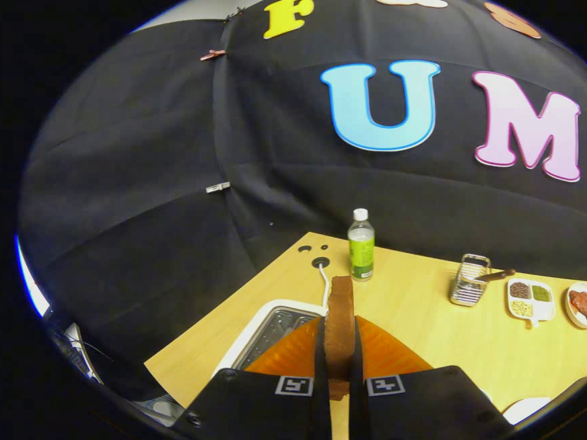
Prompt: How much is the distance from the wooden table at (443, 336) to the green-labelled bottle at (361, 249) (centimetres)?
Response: 30.1 centimetres

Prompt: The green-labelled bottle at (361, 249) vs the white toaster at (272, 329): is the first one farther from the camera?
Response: yes

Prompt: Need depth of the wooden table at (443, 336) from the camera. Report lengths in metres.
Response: 0.310 metres

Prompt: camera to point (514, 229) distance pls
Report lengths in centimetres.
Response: 38.9 centimetres

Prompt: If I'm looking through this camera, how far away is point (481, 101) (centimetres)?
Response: 31.3 centimetres

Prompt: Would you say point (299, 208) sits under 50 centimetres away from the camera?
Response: no

